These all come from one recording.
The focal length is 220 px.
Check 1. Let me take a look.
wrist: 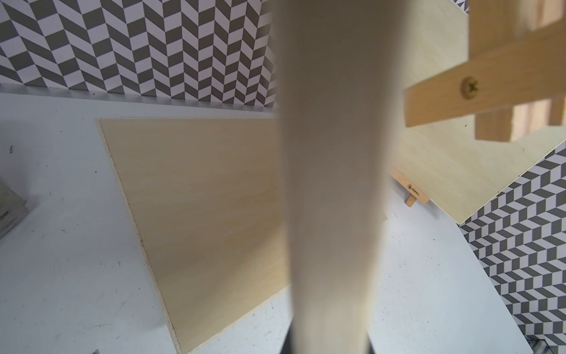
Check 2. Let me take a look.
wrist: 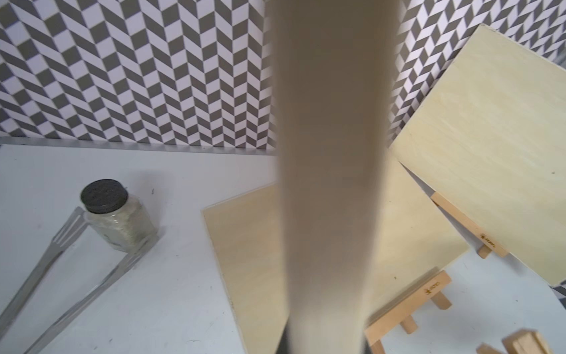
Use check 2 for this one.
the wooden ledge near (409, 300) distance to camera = 33.5 cm
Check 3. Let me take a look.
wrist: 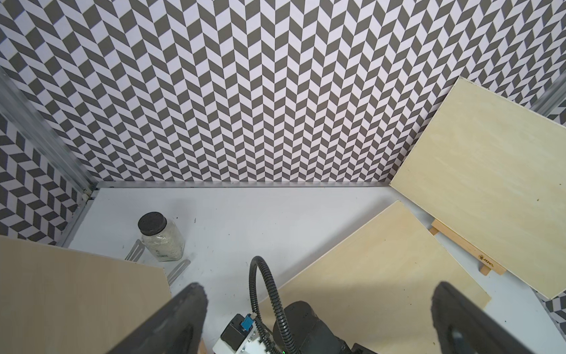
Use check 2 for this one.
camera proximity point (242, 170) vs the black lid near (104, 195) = The black lid near (104, 195)
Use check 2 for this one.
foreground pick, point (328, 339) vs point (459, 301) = Point (328, 339)
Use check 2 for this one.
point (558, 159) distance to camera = 39.4 cm
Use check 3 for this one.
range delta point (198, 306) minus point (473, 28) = -34.8 cm
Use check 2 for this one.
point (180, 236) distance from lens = 42.5 cm
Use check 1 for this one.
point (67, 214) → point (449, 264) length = 79.5 cm
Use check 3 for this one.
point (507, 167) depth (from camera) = 46.3 cm
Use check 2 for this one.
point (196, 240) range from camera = 42.6 cm
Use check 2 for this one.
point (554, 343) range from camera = 41.1 cm
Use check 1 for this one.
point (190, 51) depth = 43.8 cm
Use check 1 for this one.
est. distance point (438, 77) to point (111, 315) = 39.5 cm
